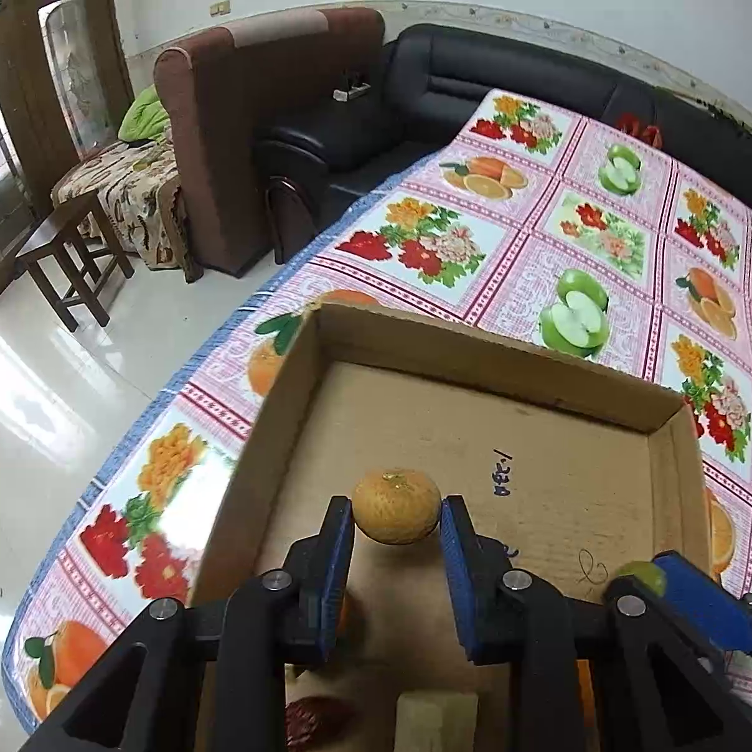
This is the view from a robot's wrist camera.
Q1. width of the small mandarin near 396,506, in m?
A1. About 0.028 m

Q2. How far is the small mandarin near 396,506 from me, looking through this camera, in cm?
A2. About 11.3 cm

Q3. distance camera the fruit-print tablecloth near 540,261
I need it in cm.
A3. About 25.6 cm

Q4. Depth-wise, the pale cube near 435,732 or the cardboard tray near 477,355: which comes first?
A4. The pale cube

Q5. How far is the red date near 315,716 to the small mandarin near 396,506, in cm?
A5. About 8.8 cm

